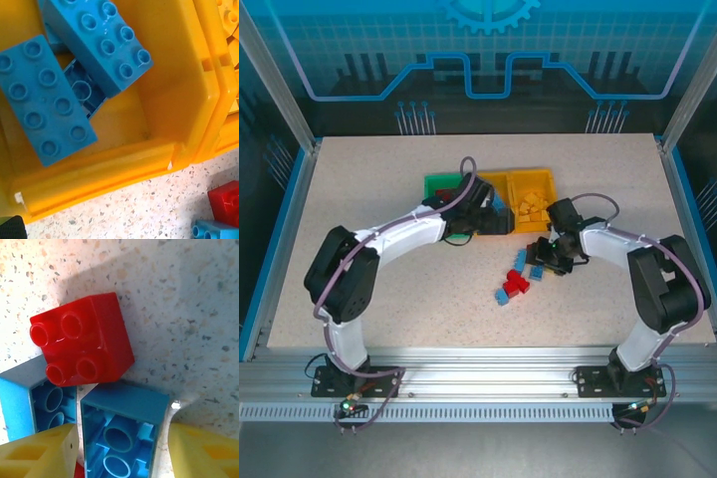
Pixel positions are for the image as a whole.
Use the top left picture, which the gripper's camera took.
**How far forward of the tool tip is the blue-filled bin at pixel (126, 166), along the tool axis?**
5.4 cm

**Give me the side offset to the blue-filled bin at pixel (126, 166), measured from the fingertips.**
left: 0.9 cm

